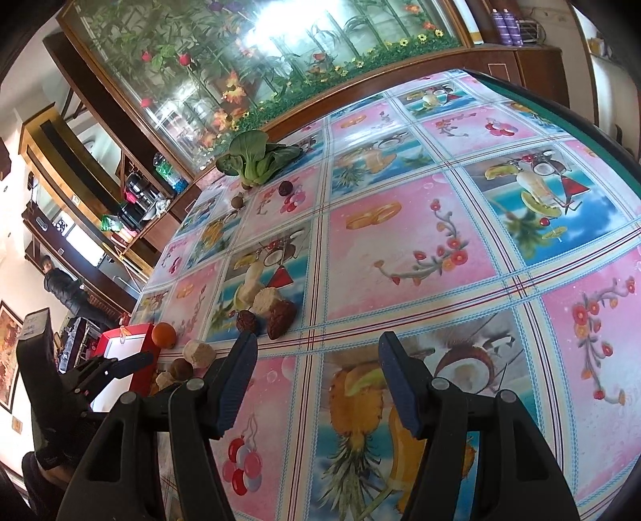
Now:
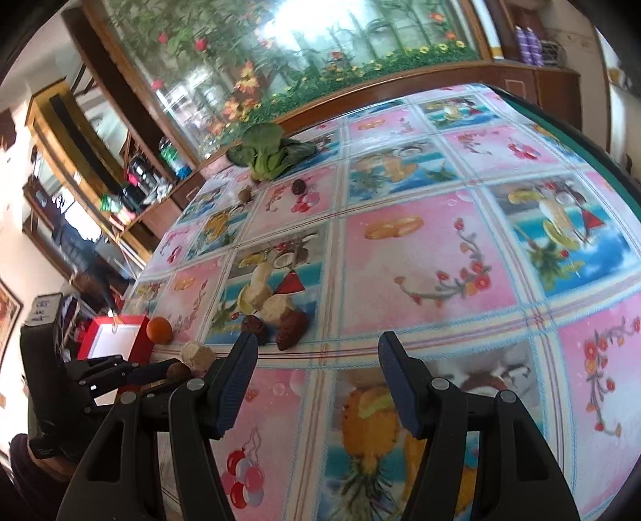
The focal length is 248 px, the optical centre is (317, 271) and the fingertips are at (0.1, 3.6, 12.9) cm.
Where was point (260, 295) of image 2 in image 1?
[252, 291]
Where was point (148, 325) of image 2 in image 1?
[152, 331]
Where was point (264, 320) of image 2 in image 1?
[256, 313]
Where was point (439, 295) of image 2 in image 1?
[417, 274]
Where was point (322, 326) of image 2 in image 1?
[309, 314]
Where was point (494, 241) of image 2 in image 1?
[470, 217]
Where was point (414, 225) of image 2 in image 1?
[391, 211]
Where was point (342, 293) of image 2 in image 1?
[326, 282]
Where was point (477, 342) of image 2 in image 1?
[456, 315]
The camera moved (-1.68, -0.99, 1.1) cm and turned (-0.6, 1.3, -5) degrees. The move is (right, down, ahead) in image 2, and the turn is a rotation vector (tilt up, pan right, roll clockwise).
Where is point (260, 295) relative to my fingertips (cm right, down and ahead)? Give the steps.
In image 1: (252, 291)
Lens distortion: too large to triangulate
Depth by eye ~ 20.8 cm
Right of the camera = (x - centre x) * depth / focal length = (260 - 317) * 20.8 / 248 = -4.8 cm
Down from the camera = (y - centre y) * depth / focal length = (295 - 271) * 20.8 / 248 = 2.0 cm
Offset = (right, down, depth) - fingertips = (-4.8, 2.0, 20.8) - (0.1, 3.6, 12.9) = (-4.9, -1.6, 7.9) cm
Would closing now pinch that exact spot? no
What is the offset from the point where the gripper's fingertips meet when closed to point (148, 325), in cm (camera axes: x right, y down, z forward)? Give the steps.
In image 1: (152, 331)
Lens distortion: too large to triangulate
Depth by eye ~ 23.8 cm
Right of the camera ~ -20.1 cm
Down from the camera ~ 6.4 cm
Offset = (right, down, depth) - fingertips = (-20.1, 6.4, 23.8) - (0.1, 3.6, 12.9) = (-20.2, 2.8, 10.9) cm
Would closing now pinch that exact spot? no
